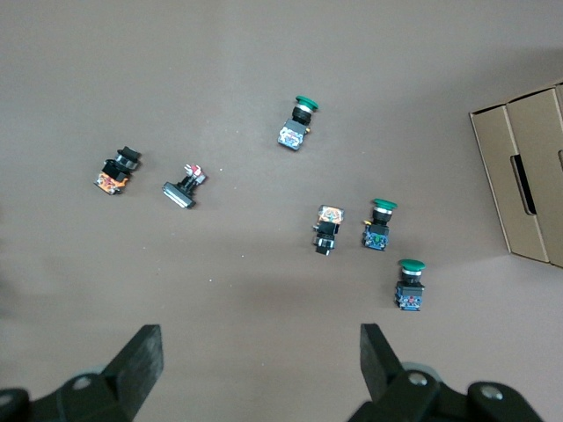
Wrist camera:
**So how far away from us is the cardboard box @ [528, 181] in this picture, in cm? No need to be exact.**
Looks like 47 centimeters.

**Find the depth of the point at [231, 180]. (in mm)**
Depth: 552 millimeters.

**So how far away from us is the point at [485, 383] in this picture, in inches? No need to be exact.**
Approximately 4 inches.

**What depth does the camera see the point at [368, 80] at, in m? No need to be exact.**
About 0.54 meters from the camera.

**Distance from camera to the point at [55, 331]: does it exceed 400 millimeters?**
Yes.

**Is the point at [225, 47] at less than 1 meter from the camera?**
Yes.

